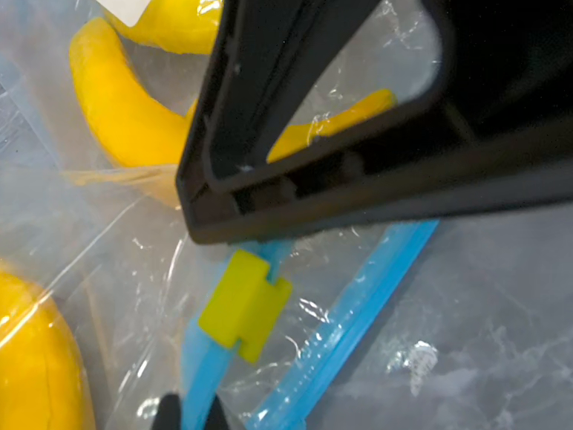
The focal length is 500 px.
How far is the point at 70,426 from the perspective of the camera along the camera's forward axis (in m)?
0.16

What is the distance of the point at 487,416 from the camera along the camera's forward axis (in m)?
0.16

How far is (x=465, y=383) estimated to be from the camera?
0.531 ft

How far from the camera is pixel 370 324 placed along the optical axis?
169mm

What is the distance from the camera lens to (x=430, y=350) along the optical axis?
168 mm

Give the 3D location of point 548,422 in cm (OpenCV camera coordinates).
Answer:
(6.5, 4.8, 15.4)

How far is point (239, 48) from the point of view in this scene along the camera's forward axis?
0.276 feet

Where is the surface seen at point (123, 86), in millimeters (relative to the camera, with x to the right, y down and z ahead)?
(-76, -56, 217)

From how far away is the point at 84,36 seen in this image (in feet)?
0.75

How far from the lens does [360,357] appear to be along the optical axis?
172mm

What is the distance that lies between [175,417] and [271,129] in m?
0.05

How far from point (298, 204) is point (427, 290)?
0.10 m

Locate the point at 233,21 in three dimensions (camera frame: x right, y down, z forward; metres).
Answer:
(-0.010, -0.032, 0.085)

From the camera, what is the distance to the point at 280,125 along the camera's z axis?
0.10m

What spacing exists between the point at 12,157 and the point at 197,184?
205 millimetres

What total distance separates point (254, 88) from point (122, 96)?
14.5 centimetres
